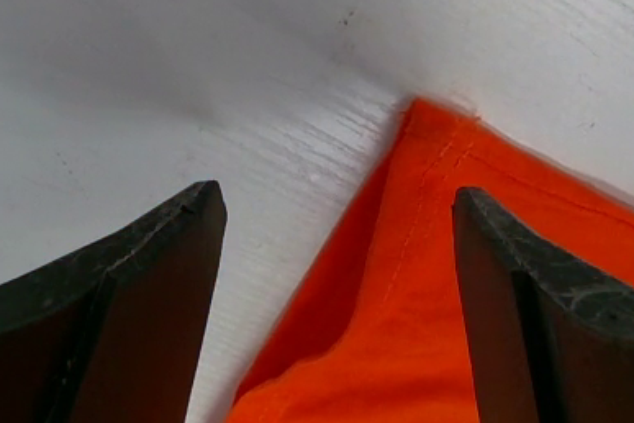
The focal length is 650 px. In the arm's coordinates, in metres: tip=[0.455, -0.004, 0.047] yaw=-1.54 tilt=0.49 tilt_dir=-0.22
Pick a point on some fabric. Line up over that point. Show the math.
Fabric: pixel (354, 412)
Spot straight below the gripper: (325, 144)
Gap right in the picture ≈ 0.009 m
Gap up in the picture ≈ -0.103 m
Picture right, in the arm's axes = (cos(yaw), sin(yaw)) = (cos(-1.54), sin(-1.54)) = (0.031, -1.000)
Picture up, in the arm's axes = (-sin(yaw), cos(yaw)) = (1.000, 0.031)
Move = gap right * picture right + gap up * picture up = 0.009 * (0.031, -1.000) + (-0.103) * (1.000, 0.031) = (-0.103, -0.012) m
Goal = tip + move = (0.455, -0.004) + (-0.103, -0.012) = (0.352, -0.016) m
Length of the move = sqrt((-0.103)^2 + (-0.012)^2) = 0.104 m
Lined up to begin with (within 0.02 m)? 0.104 >= 0.02, so no
